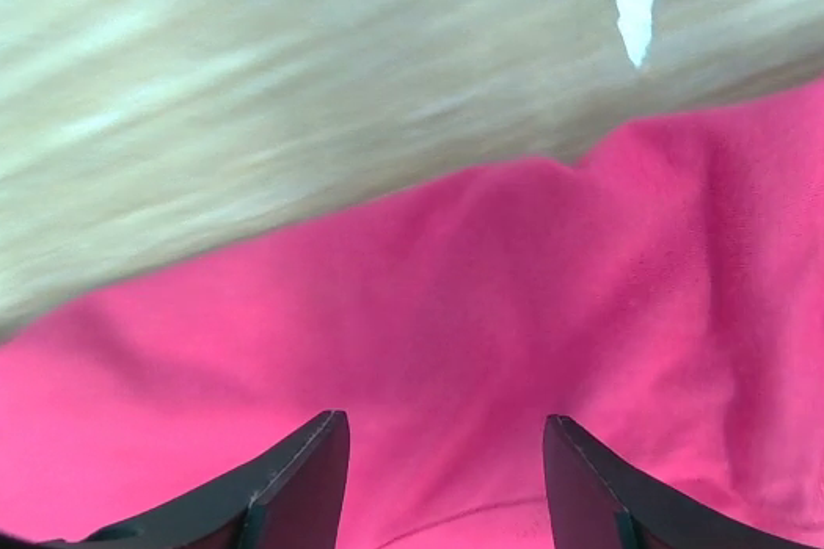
> I need the small white scrap at (630, 16) lined up with the gripper without moving the gripper. Should I move it left or right, as it appears in the image?
left
> Does steering the gripper right carry it away from the pink cloth at (710, 290)? Answer yes or no.
no
> In this photo, which way must the pink cloth at (710, 290) travel vertically to reach the small white scrap at (630, 16): up or down?
up
